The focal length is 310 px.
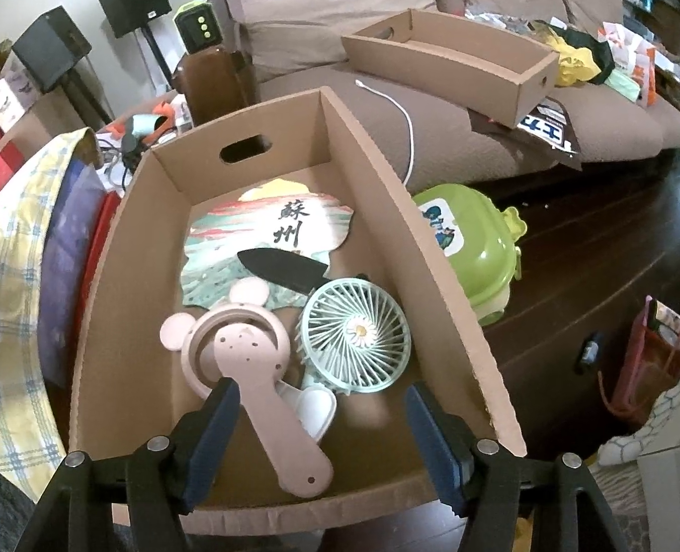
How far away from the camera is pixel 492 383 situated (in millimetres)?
115

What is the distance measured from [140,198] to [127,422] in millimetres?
226

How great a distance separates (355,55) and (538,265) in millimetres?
675

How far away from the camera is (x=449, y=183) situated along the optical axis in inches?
18.10

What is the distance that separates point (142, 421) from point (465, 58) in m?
0.802

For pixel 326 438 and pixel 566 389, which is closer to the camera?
pixel 326 438

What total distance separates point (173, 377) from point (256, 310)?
115 millimetres

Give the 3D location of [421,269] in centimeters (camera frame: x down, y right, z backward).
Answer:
(-0.4, 4.5, -16.5)

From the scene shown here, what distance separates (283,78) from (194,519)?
76.1cm

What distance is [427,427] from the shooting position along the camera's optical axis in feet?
0.280

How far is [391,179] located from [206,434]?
0.590 ft

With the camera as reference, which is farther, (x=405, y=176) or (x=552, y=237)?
(x=552, y=237)

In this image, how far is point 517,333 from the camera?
62.3cm

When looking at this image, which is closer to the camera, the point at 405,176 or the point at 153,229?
the point at 153,229

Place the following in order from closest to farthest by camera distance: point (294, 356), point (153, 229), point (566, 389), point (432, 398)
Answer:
point (432, 398) < point (294, 356) < point (153, 229) < point (566, 389)

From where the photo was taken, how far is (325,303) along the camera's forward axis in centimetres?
21.0

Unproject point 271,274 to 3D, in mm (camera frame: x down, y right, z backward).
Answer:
(-2, -65, -289)

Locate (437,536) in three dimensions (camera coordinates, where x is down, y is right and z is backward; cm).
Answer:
(50.2, 20.3, -42.2)

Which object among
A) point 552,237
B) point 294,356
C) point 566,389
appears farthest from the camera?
point 552,237

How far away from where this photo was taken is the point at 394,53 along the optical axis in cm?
44.1

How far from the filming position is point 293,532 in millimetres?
90

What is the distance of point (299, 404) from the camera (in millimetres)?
190

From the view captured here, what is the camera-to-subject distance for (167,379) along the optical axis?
0.241m
